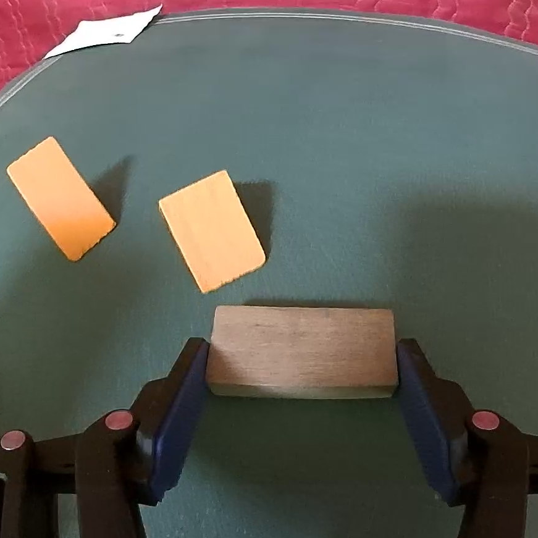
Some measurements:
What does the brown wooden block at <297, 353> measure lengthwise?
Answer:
Approx. 5.8 centimetres.
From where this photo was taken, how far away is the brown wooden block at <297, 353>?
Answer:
Approx. 11.5 centimetres.
